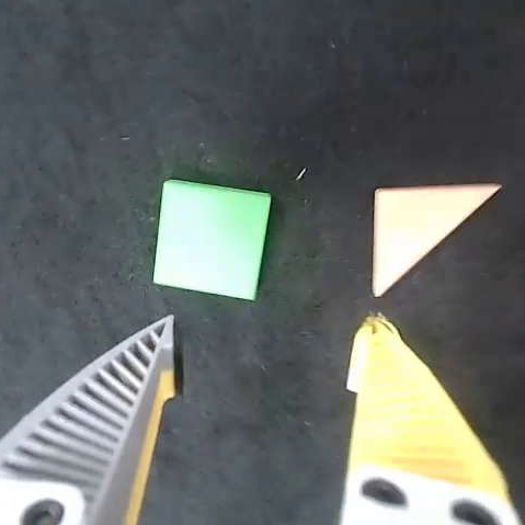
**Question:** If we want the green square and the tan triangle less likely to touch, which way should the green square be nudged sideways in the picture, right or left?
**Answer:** left

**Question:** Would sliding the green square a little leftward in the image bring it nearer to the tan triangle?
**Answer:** no

